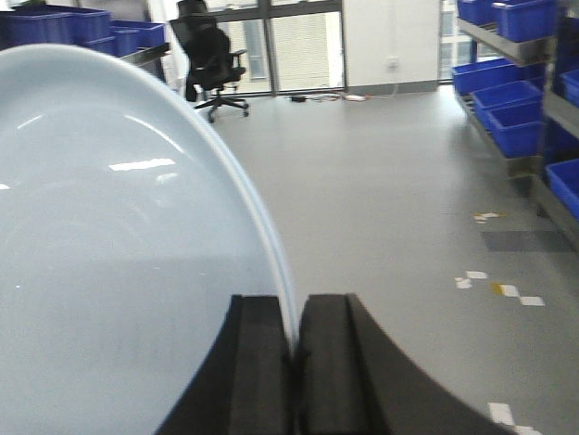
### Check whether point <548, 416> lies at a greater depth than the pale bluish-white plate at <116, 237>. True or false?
True.

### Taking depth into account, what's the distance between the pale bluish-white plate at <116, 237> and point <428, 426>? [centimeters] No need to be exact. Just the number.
13

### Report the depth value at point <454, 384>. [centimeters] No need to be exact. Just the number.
132

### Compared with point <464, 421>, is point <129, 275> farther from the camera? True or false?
True.

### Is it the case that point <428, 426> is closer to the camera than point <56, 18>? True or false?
True.

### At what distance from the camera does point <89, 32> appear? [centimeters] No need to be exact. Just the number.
269

